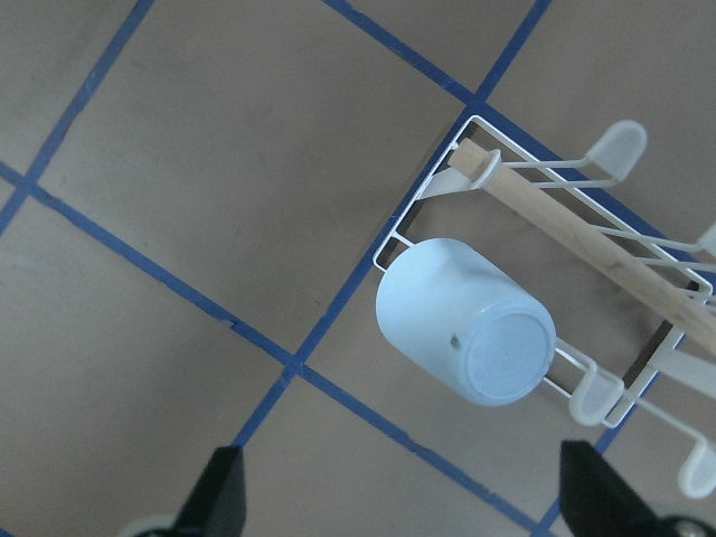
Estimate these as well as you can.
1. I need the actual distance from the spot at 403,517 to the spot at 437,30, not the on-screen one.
0.373m
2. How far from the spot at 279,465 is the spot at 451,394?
0.145m
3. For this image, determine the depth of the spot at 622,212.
0.396m
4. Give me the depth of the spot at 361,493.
0.408m
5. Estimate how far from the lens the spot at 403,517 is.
0.410m
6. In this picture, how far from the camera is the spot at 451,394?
0.405m
